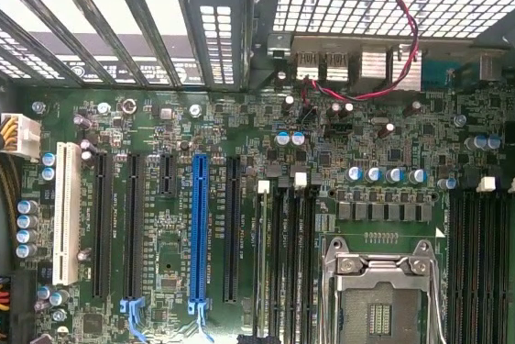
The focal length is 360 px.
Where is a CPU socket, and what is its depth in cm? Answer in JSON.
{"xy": [379, 309], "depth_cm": 23.0}
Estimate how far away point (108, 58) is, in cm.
19.0
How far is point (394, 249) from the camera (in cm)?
23.3
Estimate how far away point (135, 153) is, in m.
0.231
